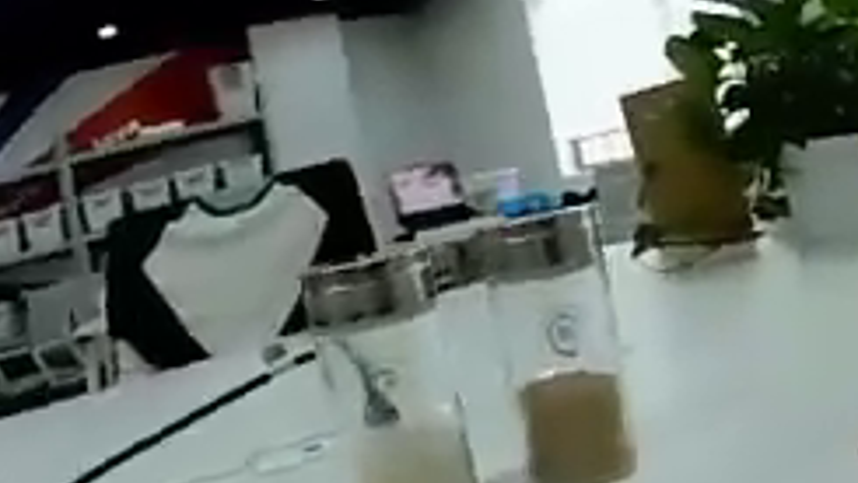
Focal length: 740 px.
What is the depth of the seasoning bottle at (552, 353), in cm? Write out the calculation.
True size: about 5.0 cm
Edge pixels: (507, 363), (616, 341)
Apparent size = sqrt((616 - 507)^2 + (363 - 341)^2) = 111 px
Depth = focal length * true size / apparent size = 740 * 5.0 / 111 = 33.3 cm
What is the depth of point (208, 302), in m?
1.15
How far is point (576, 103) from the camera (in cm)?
401.4
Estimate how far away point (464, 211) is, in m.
3.41
